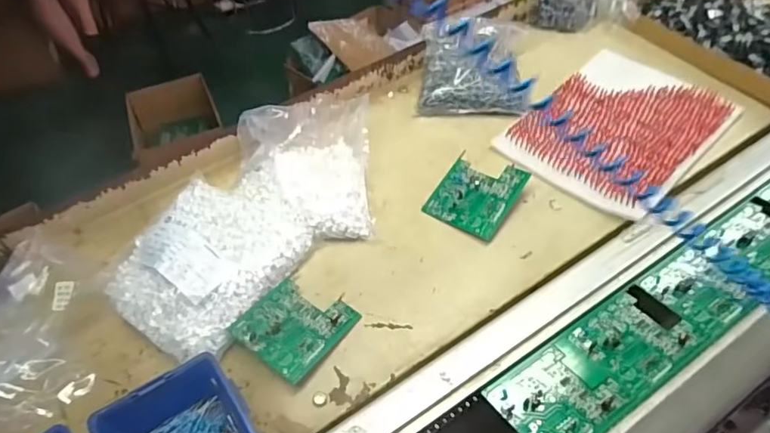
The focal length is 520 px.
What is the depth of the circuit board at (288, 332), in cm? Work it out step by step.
Opposite edges: (342, 301), (276, 374)
Physical size ≈ 10.6 cm
Size in pixels = √((342 - 276)² + (374 - 301)²) = 98 px
Depth = focal length × physical size / size in pixels = 520 × 10.6 / 98 = 56.2 cm
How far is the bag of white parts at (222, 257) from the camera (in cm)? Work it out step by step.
Opposite edges: (265, 177), (132, 327)
Physical size ≈ 23.0 cm
Size in pixels = √((265 - 132)² + (327 - 177)²) = 200 px
Depth = focal length × physical size / size in pixels = 520 × 23.0 / 200 = 59.8 cm
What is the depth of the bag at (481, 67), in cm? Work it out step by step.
Opposite edges: (421, 85), (532, 85)
Physical size ≈ 16.6 cm
Size in pixels = 532 - 421 = 111 px
Depth = focal length × physical size / size in pixels = 520 × 16.6 / 111 = 77.8 cm
